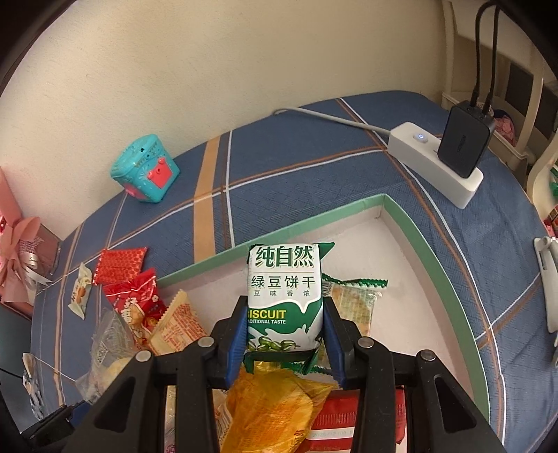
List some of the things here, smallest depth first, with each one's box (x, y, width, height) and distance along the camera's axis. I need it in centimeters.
1. yellow snack packet: [221, 367, 113, 86], 8.5 cm
2. clear plastic snack packet: [316, 274, 71, 96], 13.2 cm
3. orange cream snack packet: [148, 290, 58, 65], 13.3 cm
4. red snack packet: [103, 268, 63, 79], 14.9 cm
5. white power strip: [387, 122, 96, 87], 17.5 cm
6. red snack packet: [92, 247, 55, 38], 22.6 cm
7. turquoise container: [110, 134, 70, 69], 23.8 cm

